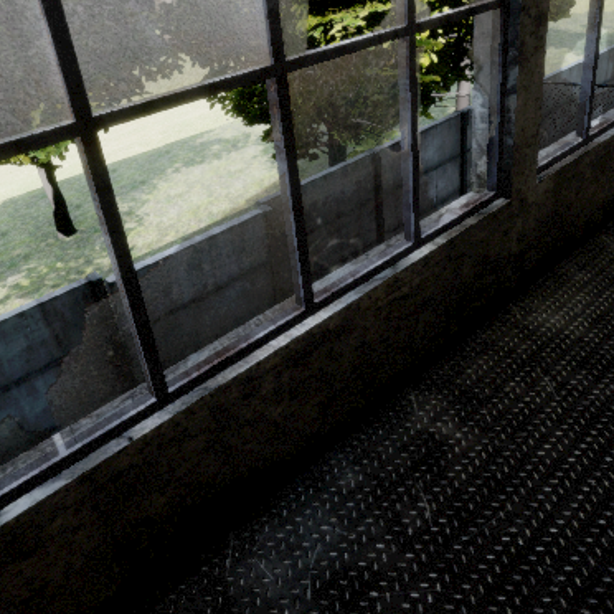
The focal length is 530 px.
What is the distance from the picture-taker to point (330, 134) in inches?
472

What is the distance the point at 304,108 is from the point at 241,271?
535 centimetres

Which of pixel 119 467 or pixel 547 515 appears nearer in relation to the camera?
pixel 119 467

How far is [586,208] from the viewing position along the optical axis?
4.88 m

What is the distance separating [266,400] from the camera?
282cm

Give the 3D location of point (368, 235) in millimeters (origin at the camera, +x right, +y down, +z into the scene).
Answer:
(1184, -1487, 10769)

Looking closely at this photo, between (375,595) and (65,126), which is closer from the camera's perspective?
(65,126)

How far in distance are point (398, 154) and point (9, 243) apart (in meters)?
14.3

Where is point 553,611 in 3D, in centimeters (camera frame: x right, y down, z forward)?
(100, 124, 264)

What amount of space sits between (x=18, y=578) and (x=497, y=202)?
3532 mm

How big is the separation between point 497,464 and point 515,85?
2297mm

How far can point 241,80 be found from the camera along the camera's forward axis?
6.82 feet

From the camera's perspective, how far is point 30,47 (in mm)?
13522

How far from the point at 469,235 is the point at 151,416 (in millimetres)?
2380

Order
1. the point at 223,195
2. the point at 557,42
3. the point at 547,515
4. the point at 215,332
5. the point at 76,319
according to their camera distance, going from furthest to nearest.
1. the point at 557,42
2. the point at 223,195
3. the point at 215,332
4. the point at 76,319
5. the point at 547,515

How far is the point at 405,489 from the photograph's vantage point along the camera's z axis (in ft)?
10.3

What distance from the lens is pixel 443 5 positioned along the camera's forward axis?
9.65 metres

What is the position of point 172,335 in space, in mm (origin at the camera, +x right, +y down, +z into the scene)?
(-2086, 420, 8038)

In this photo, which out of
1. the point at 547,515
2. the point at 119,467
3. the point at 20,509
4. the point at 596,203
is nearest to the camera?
the point at 20,509

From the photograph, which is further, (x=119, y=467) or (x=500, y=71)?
(x=500, y=71)

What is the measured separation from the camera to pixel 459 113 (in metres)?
11.5

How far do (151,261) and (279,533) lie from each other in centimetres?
505

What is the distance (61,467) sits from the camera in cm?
217
